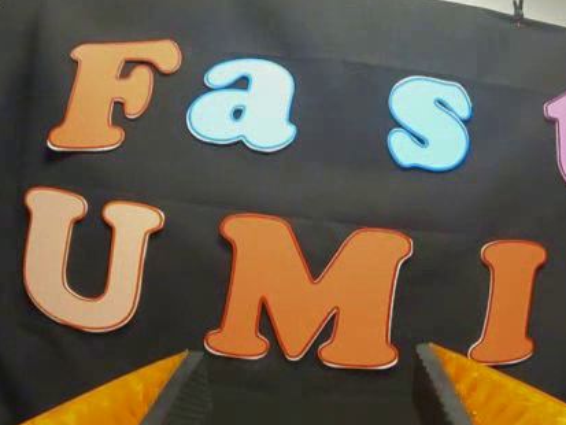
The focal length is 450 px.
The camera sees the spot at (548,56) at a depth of 946 mm.
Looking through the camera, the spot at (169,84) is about 925 mm away.
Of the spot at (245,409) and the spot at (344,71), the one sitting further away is the spot at (344,71).
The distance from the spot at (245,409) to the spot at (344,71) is 816 mm.
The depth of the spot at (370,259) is 779 mm.
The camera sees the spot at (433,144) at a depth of 846 mm.
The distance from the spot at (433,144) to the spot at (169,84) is 597 mm.
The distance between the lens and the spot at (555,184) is 819 mm.
